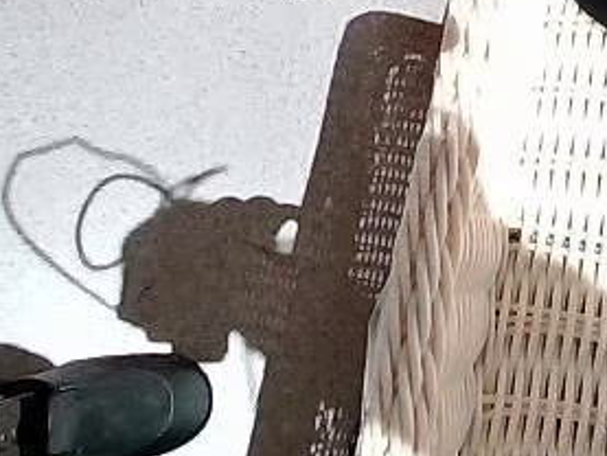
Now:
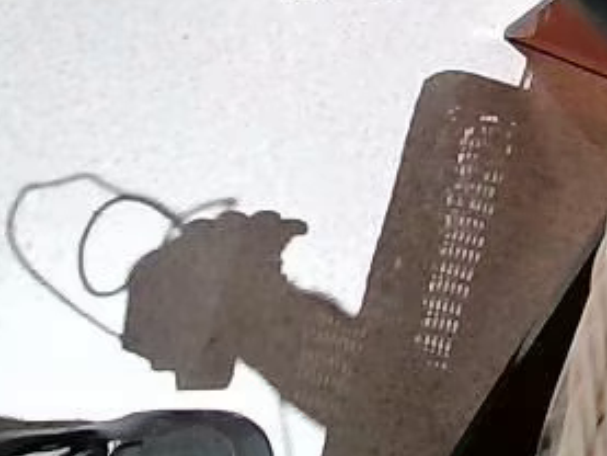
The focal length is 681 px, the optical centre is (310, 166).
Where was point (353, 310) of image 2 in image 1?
[287, 250]
